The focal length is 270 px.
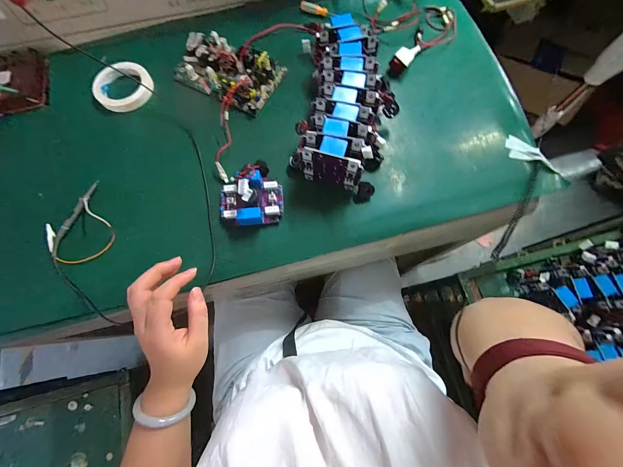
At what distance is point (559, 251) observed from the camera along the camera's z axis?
641 millimetres

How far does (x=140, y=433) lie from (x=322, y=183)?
0.392 metres

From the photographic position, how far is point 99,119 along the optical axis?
1.685 ft

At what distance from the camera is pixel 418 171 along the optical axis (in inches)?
18.86

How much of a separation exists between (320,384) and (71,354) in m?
1.375

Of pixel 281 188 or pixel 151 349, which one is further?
pixel 281 188

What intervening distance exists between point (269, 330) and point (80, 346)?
1.091m

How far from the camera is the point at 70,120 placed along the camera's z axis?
512 mm

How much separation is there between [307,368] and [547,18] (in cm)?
171.3

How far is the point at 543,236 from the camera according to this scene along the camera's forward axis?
3.840 feet

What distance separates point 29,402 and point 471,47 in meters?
1.166

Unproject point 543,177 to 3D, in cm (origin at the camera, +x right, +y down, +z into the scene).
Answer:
(39.8, -9.6, 46.1)

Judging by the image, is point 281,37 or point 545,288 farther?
point 281,37

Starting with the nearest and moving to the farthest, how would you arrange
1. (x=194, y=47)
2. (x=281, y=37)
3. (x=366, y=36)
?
1. (x=366, y=36)
2. (x=194, y=47)
3. (x=281, y=37)

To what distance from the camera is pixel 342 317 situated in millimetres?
577

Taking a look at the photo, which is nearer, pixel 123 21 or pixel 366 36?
pixel 366 36

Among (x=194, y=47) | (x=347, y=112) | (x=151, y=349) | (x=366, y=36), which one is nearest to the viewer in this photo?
(x=151, y=349)

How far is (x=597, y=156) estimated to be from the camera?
1317mm

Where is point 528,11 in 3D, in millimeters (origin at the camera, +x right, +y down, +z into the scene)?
(568, -581, 704)

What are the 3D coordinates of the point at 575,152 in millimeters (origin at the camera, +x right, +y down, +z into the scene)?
(1412, -437, 1438)

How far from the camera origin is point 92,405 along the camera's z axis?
1.854 ft

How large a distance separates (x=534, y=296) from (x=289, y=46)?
0.772m

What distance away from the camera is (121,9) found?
52.7cm
